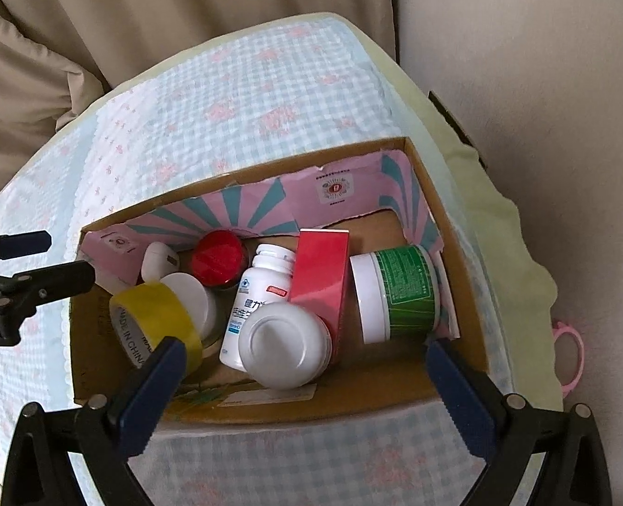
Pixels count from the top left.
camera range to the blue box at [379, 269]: No blue box in view
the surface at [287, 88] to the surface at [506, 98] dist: 35.3 cm
